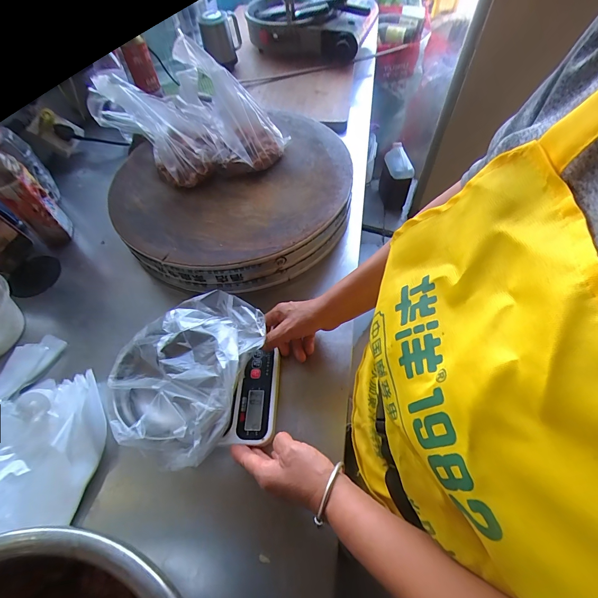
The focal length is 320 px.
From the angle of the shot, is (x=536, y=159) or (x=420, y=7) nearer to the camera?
(x=536, y=159)

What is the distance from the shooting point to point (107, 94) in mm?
484

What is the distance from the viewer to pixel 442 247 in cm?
21.9

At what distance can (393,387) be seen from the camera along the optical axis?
21.5 centimetres

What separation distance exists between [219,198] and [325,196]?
192 millimetres

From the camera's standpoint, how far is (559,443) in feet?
0.42

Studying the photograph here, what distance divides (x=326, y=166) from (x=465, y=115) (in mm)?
1116

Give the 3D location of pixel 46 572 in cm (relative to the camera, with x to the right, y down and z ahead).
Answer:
(-25.0, 27.0, 31.9)

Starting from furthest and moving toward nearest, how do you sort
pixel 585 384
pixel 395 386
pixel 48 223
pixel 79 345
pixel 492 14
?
pixel 492 14
pixel 48 223
pixel 79 345
pixel 395 386
pixel 585 384

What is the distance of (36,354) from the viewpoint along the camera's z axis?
0.50 metres

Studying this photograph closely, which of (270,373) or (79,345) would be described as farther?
(79,345)

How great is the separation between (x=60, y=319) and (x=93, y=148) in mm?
454

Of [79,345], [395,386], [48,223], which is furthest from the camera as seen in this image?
[48,223]

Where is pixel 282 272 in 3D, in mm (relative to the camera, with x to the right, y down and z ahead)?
(-28, -45, 551)

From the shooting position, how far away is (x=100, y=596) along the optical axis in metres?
0.31

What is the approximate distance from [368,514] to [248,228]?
430 millimetres

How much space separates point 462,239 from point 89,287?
646mm

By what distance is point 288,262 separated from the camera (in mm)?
539

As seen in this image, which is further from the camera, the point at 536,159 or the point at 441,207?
the point at 441,207

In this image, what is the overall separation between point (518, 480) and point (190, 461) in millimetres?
321

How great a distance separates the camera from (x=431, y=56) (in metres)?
1.84

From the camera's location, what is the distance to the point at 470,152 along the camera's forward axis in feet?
4.93

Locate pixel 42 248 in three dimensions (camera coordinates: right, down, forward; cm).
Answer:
(-49.7, -9.8, 62.7)
